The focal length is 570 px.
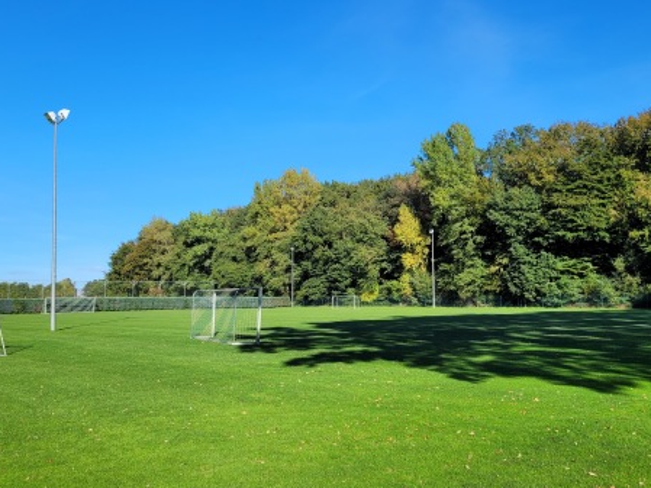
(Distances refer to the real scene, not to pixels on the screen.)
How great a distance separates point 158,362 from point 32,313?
44725mm

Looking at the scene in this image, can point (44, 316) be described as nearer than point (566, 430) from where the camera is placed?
No

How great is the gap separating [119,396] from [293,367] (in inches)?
181

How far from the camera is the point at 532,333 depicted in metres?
22.1

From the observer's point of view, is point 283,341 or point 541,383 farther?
point 283,341

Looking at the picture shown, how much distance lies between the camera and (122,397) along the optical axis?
9.68 metres

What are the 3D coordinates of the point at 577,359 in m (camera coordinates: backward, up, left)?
(-13.68, -2.83, -6.16)

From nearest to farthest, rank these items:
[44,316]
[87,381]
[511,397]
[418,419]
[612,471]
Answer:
1. [612,471]
2. [418,419]
3. [511,397]
4. [87,381]
5. [44,316]

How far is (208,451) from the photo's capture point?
631 centimetres

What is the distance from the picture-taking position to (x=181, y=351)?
17.6m

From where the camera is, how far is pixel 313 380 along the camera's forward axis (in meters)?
11.4

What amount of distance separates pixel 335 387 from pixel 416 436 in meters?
3.84

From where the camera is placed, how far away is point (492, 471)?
5.35 metres

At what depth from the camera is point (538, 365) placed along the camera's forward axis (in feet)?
42.2

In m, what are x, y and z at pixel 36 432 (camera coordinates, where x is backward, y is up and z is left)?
(-7.31, -2.36, 3.61)

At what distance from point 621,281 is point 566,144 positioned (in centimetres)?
1624

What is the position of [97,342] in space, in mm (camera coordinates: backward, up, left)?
(-20738, -3520, 8107)

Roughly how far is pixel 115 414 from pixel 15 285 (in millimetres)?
52859

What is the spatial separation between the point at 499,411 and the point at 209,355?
33.2 feet

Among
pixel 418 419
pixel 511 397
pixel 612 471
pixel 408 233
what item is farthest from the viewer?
pixel 408 233

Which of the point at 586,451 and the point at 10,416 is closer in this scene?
the point at 586,451

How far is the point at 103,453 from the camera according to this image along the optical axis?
627 cm

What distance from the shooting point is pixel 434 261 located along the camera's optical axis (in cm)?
6974
